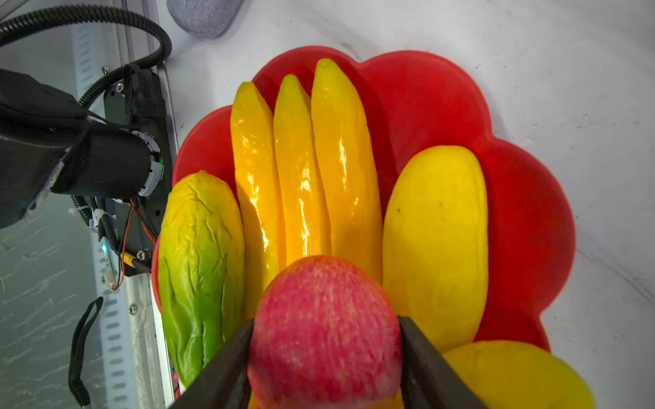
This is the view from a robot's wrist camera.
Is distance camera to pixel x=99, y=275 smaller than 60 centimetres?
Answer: yes
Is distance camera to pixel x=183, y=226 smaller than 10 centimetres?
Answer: no
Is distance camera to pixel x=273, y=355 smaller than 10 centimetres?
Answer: yes
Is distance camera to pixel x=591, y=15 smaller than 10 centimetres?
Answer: no
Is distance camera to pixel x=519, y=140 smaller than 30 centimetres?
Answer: yes
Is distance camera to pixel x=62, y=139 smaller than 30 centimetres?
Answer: yes
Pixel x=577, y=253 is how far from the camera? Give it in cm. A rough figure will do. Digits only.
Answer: 16
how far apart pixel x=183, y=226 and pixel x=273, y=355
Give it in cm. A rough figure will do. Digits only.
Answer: 10
